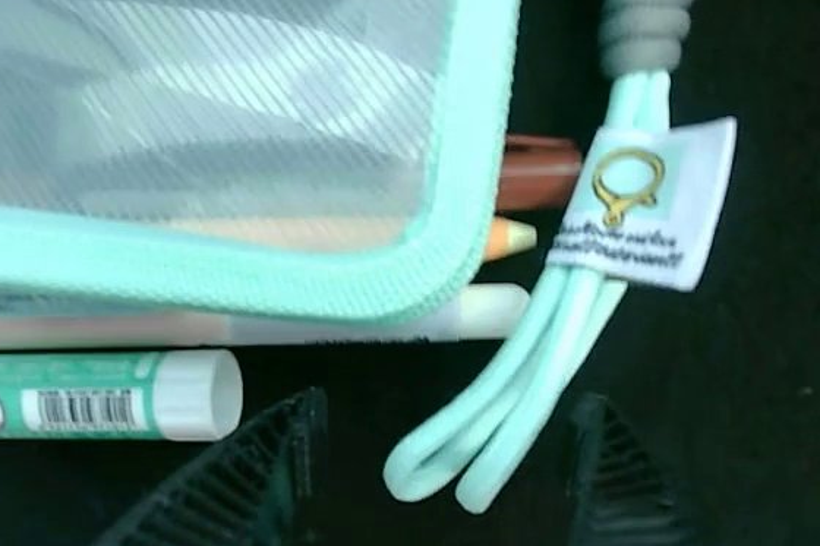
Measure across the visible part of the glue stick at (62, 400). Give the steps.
Physical span ≈ 1.8 cm
Edge pixels: (62, 354), (62, 438)
Span in pixels = 438 - 354 = 84 px
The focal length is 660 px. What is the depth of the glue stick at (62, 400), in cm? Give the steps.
Depth = focal length × physical span / span in pixels = 660 × 1.8 / 84 = 14.1 cm
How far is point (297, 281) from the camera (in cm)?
10.9
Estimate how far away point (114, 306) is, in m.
0.143
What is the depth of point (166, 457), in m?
0.166
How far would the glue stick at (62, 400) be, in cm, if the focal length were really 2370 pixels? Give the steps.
Depth = focal length × physical span / span in pixels = 2370 × 1.8 / 84 = 50.8 cm
